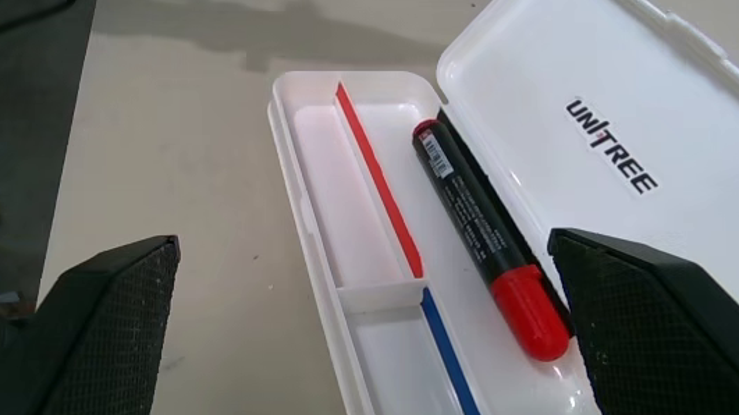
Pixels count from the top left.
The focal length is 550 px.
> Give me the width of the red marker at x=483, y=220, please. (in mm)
17 millimetres
